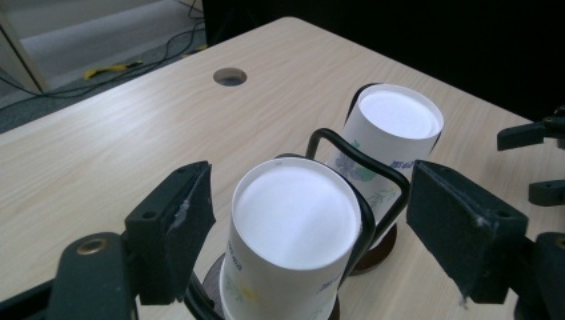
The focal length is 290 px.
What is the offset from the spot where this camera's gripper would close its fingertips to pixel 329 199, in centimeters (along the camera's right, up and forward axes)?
(1.1, -1.0, 1.3)

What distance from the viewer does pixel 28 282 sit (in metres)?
0.220

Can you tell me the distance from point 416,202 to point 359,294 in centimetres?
17.7

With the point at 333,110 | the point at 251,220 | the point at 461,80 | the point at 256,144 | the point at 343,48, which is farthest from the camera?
the point at 461,80

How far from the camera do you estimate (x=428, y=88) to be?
46.5 centimetres

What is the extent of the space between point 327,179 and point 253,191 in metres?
0.034

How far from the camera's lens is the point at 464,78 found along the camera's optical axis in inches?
31.98

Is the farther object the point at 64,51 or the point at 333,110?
the point at 64,51

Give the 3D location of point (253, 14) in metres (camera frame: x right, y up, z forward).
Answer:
(-0.134, 0.676, 1.331)

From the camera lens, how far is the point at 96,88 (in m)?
1.388

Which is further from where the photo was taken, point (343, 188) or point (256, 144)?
point (256, 144)

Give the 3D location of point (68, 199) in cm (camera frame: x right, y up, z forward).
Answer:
(-20.1, -3.7, 27.0)

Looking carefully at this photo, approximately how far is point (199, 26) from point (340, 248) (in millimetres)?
2074

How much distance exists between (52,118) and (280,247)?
0.363 metres

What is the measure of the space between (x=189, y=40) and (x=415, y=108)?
1883mm

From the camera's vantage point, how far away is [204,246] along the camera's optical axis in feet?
0.831

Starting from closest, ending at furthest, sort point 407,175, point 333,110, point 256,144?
point 407,175 → point 256,144 → point 333,110

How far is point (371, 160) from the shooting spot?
0.159 metres

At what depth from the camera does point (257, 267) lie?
0.360 feet

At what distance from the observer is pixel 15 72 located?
4.087 feet

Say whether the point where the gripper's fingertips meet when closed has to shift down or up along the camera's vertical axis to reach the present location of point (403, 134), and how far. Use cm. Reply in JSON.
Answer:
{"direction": "up", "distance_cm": 2.2}

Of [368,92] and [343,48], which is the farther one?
[343,48]

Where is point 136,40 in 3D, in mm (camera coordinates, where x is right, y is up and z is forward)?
(-853, 697, 1675)

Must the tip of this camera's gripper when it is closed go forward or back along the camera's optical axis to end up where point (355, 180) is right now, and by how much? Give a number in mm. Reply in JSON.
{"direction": "forward", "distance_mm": 80}

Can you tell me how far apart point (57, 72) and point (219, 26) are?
2.687 feet

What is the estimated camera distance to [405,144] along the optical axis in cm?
16.4

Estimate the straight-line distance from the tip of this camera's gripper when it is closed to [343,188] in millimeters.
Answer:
24
